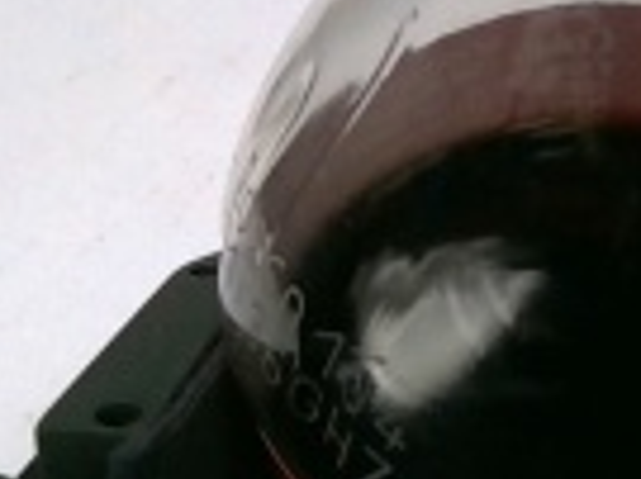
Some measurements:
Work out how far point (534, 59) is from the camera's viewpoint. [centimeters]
6.7cm.
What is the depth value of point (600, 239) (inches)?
2.6in.
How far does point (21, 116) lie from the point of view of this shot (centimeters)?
29.4cm.
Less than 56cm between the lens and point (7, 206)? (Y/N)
Y.
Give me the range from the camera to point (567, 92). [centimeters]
6.6cm.
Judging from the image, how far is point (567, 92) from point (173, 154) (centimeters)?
21.9cm.
